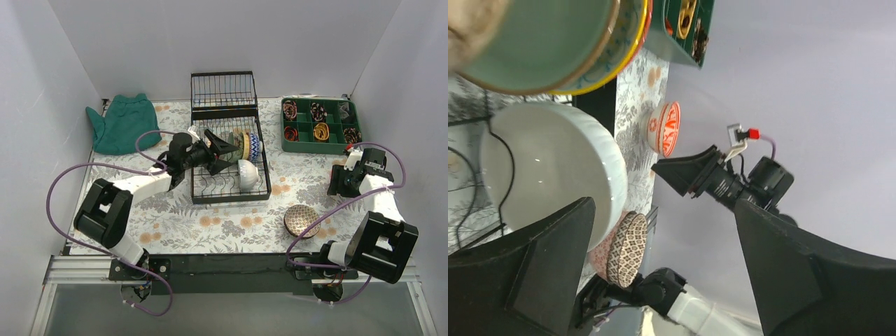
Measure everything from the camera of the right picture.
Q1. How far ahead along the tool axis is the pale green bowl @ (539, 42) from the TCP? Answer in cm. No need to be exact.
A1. 7 cm

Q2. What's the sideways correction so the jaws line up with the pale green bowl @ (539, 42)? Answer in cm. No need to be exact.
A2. 7 cm left

